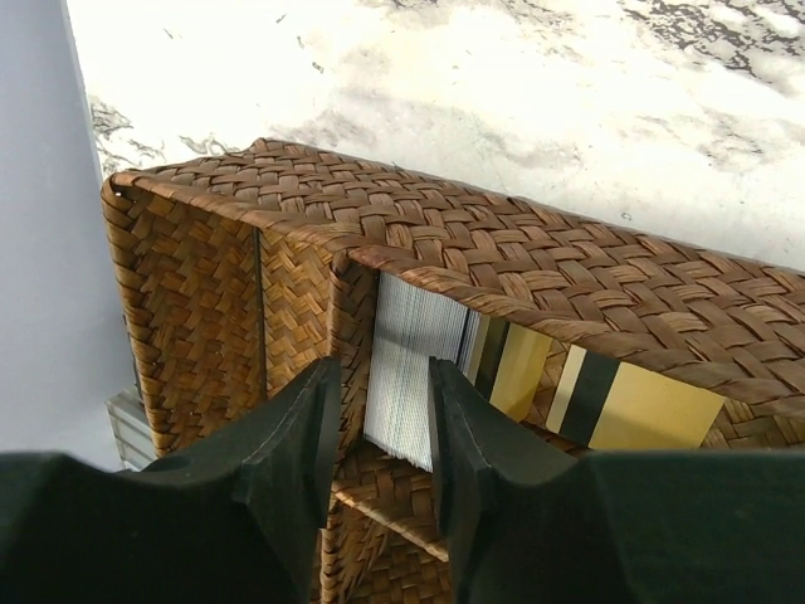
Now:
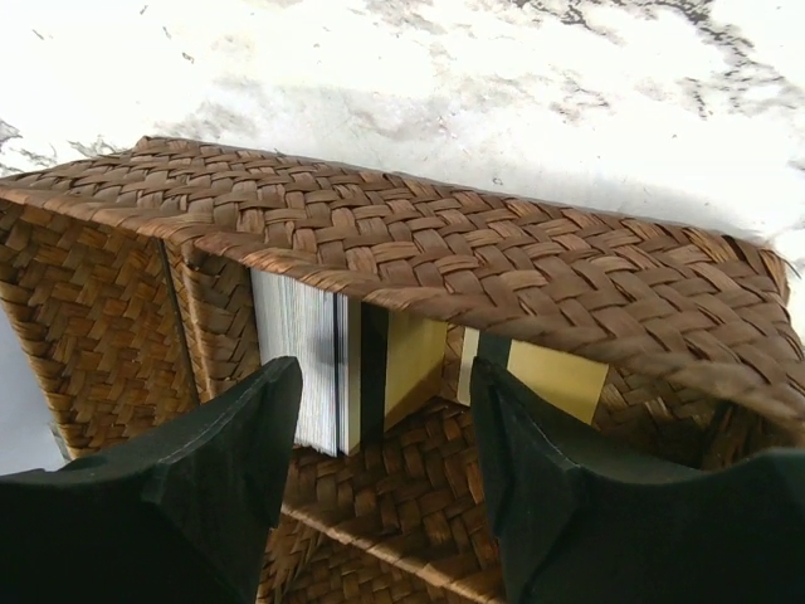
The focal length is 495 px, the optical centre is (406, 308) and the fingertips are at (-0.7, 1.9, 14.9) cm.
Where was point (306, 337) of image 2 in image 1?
[425, 353]
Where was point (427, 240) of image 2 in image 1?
[574, 272]
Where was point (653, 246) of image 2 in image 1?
[801, 298]
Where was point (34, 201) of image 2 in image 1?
[182, 197]
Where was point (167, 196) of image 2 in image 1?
[309, 203]
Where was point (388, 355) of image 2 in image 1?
[496, 378]
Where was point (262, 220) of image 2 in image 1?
[410, 236]
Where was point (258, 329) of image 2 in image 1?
[374, 339]
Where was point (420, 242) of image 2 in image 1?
[568, 273]
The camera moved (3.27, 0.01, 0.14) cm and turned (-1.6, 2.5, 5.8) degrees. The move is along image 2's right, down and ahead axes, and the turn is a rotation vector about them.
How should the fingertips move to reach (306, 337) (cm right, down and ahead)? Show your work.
Same point in image 1: (425, 353)
Lens distortion: small
With the camera's turn undone = (425, 353) rotated by (1.6, -2.5, -5.8) degrees = (407, 338)
Parallax in x = 407 - 306 = 101 px
Pixels from centre = 407 - 406 = 1 px
Depth = (focal length * move right - pixels from centre * move ahead) / parallax = (495 * 3.27 - 1 * 0.14) / 101 = (1618.65 - 0.14) / 101 = 1618.51 / 101 = 16.0 cm
Right of the camera = (x - centre x) * depth / focal length = (306 - 406) * 16.0 / 495 = -3.2 cm
Down from the camera = (y - centre y) * depth / focal length = (337 - 308) * 16.0 / 495 = 0.9 cm
From the fingertips = (right, down, depth) - fingertips = (-3.2, 0.9, 16.0) - (-0.7, 1.9, 14.9) = (-2.5, -1.0, 1.1) cm
Would closing now pinch that exact spot? maybe
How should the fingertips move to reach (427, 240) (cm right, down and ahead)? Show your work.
Same point in image 1: (574, 272)
Lens distortion: small
With the camera's turn undone = (574, 272) rotated by (1.6, -2.5, -5.8) degrees = (546, 243)
Parallax in x = 546 - 427 = 119 px
Pixels from centre = 546 - 406 = 140 px
Depth = (focal length * move right - pixels from centre * move ahead) / parallax = (495 * 3.27 - 140 * 0.14) / 119 = (1618.65 - 19.6) / 119 = 1599.05 / 119 = 13.4 cm
Right of the camera = (x - centre x) * depth / focal length = (427 - 406) * 13.4 / 495 = 0.6 cm
Down from the camera = (y - centre y) * depth / focal length = (240 - 308) * 13.4 / 495 = -1.8 cm
From the fingertips = (right, down, depth) - fingertips = (0.6, -1.8, 13.4) - (-0.7, 1.9, 14.9) = (1.3, -3.7, -1.5) cm
Would closing now pinch that exact spot? no
